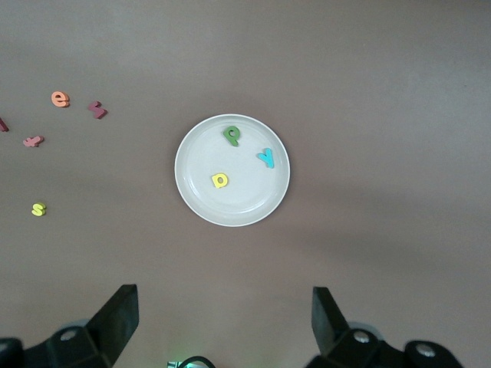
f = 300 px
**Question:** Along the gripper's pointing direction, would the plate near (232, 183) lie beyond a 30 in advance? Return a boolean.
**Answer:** False

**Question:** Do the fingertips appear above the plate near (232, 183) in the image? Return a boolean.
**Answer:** False

